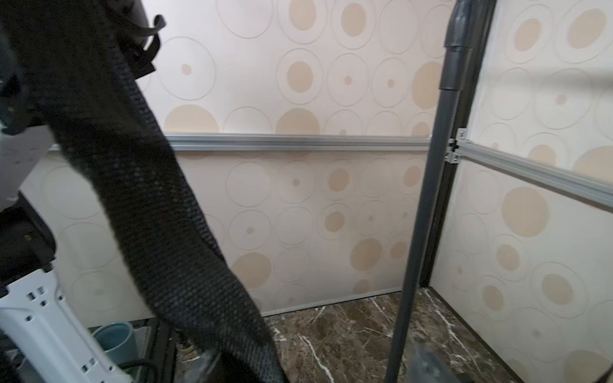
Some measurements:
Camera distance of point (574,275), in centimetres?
I'd say 53.1 cm.

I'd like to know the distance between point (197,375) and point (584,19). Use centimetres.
Close to 74.7 cm.

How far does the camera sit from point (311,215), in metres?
Point (311,215) sits about 0.744 m away.

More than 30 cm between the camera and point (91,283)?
Yes.

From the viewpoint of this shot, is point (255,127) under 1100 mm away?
Yes.

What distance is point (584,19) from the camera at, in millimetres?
Roughly 498 mm.

